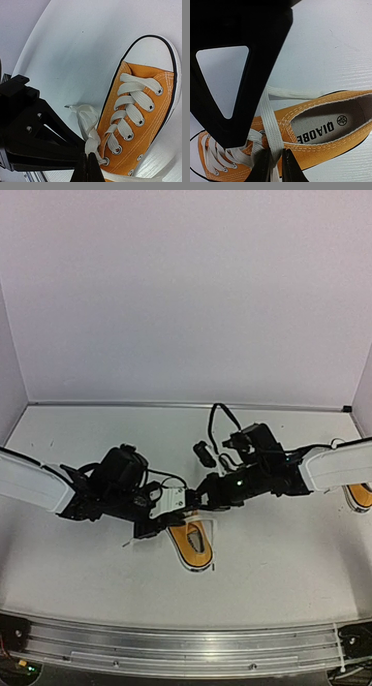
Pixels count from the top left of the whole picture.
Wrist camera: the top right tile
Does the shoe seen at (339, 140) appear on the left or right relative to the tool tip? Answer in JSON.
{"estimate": "right"}

